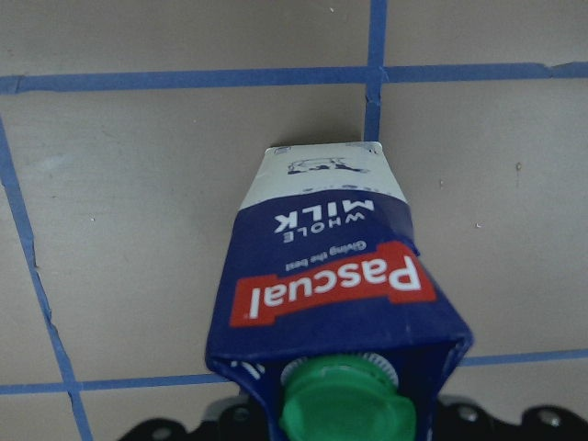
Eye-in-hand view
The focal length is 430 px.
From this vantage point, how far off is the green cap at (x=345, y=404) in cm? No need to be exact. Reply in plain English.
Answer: That's 11 centimetres.
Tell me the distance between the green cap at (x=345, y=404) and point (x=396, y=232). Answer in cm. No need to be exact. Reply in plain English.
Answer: 6 centimetres
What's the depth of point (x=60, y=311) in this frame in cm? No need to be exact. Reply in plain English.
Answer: It's 32 centimetres away.
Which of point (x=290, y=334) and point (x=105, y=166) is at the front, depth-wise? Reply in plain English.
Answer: Point (x=290, y=334) is the nearer one.
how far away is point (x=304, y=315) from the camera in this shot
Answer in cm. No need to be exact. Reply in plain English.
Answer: Roughly 12 centimetres.
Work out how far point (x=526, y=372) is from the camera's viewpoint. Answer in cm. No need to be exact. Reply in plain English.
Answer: It's about 38 centimetres away.
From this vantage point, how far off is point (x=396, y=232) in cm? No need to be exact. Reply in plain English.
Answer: Somewhere near 15 centimetres.
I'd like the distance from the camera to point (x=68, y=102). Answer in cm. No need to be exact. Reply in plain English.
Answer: Around 26 centimetres.
